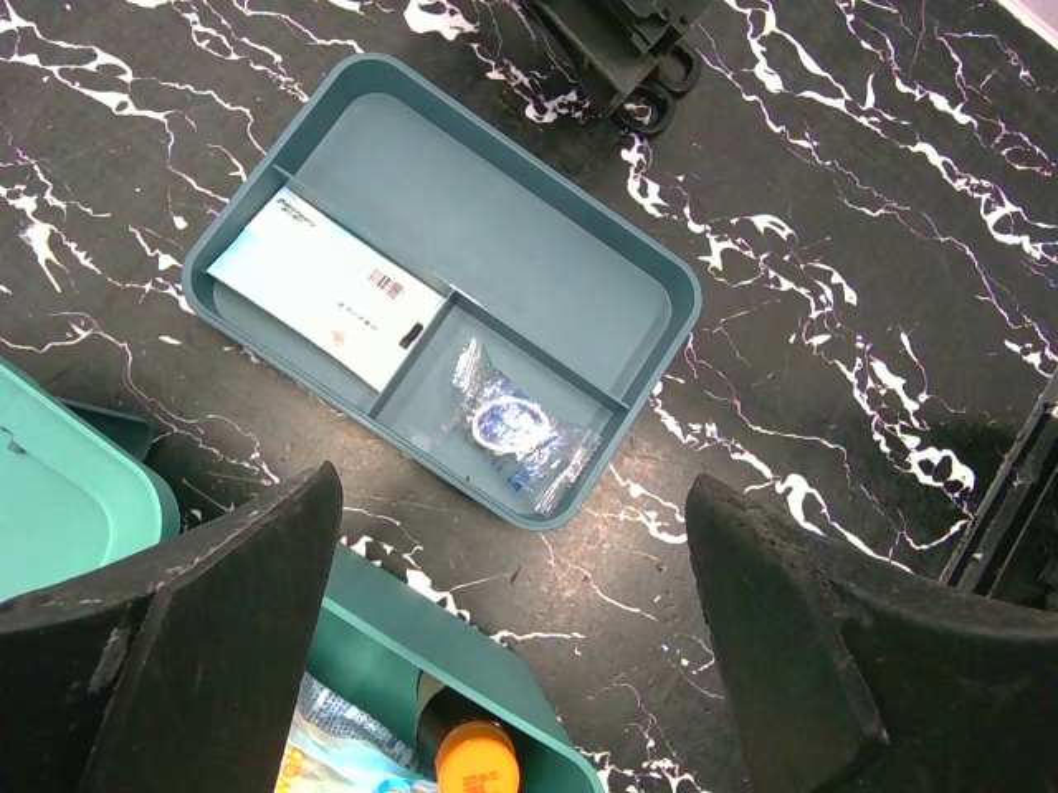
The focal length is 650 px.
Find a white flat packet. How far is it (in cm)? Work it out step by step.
Position in the image: (331, 281)
Edges: (245, 229), (412, 345)
Size in pixels = sqrt((412 - 245)^2 + (345 - 229)^2) = 203 px
Physical size: about 9.8 cm
Depth = focal length * physical size / size in pixels = 650 * 9.8 / 203 = 31.4 cm
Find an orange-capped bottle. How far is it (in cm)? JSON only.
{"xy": [480, 757], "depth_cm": 22.2}
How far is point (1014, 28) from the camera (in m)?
0.400
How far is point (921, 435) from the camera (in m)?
0.368
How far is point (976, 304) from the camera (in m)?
0.380
